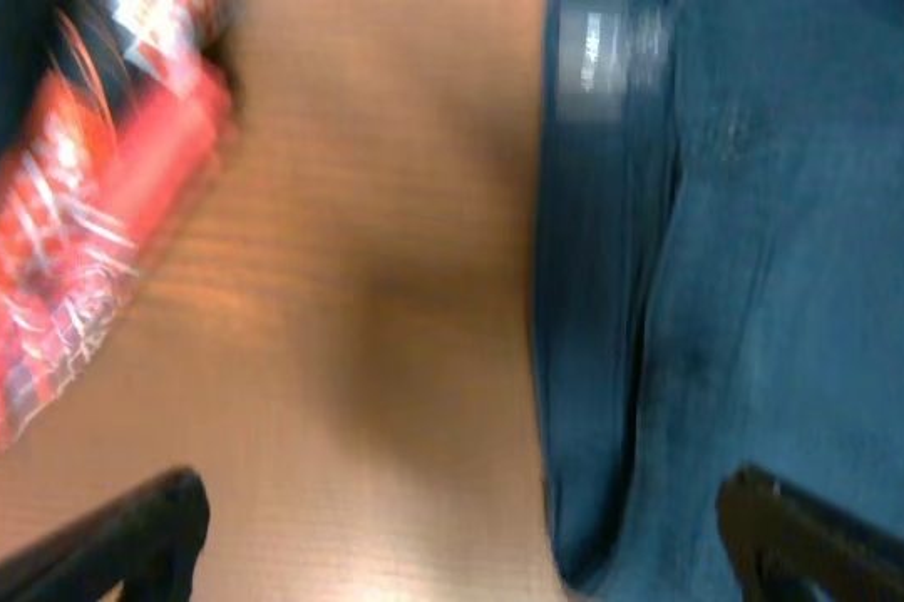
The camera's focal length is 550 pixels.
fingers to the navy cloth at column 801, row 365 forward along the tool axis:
4.4 inches.
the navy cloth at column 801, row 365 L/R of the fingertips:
Right.
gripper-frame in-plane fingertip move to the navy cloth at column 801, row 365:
5.3 inches to the right; 1.8 inches down.
